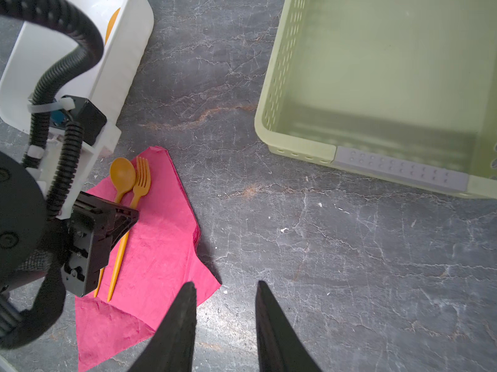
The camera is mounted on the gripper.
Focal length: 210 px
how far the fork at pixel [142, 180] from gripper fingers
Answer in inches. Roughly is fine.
The fork at pixel [142, 180] is 9 inches away.

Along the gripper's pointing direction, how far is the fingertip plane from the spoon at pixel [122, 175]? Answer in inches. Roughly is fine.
Roughly 7 inches.

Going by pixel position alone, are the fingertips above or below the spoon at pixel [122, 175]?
The fingertips appear below the spoon at pixel [122, 175] in the image.

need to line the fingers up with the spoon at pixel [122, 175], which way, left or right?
The spoon at pixel [122, 175]? left.

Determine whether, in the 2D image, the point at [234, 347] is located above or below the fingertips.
In the 2D image, the point at [234, 347] is below the fingertips.

